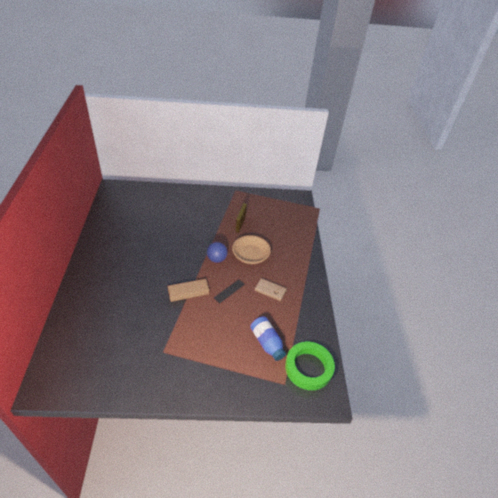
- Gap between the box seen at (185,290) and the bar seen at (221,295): 0.7 inches
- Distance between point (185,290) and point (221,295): 3.8 inches
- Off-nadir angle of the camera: 44 degrees
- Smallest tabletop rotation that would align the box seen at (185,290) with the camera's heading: 68 degrees
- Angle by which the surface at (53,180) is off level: 90 degrees
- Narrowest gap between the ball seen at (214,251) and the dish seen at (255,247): 0.8 inches
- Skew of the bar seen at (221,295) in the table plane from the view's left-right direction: 46 degrees
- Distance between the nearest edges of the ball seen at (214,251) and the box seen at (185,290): 2.6 inches
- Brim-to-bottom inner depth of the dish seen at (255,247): 0.7 inches
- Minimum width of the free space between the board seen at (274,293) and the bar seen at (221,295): 1.3 inches
